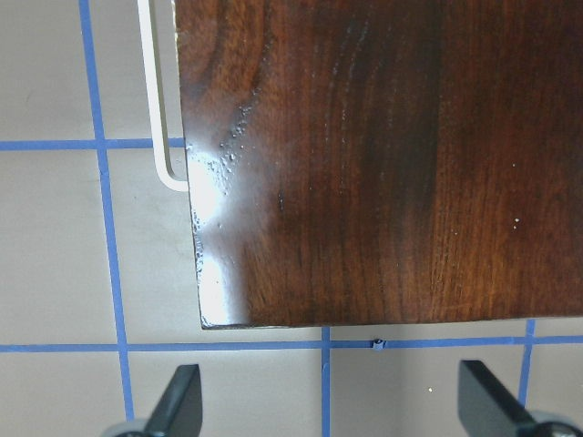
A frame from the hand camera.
the white handle @ <162, 163> relative to the jaws, all three axes please
(1) 10 cm to the left, 8 cm up and 14 cm forward
(2) 10 cm to the left, 8 cm down and 14 cm forward
(3) 10 cm to the right, 8 cm up and 14 cm forward
(4) 10 cm to the right, 8 cm down and 14 cm forward
(1) 10 cm to the left, 8 cm up and 14 cm forward
